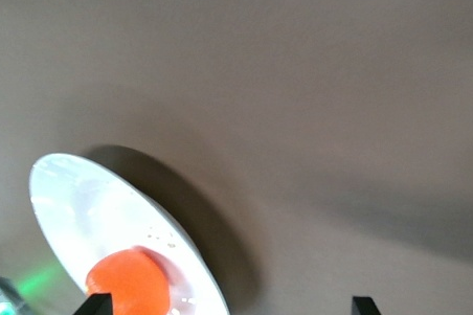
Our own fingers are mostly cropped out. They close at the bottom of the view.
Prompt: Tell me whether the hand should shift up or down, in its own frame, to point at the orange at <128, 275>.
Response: down

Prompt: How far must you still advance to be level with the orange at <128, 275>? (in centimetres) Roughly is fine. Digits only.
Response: 16

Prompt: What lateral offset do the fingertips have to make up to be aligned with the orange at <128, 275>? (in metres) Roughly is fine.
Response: left by 0.10

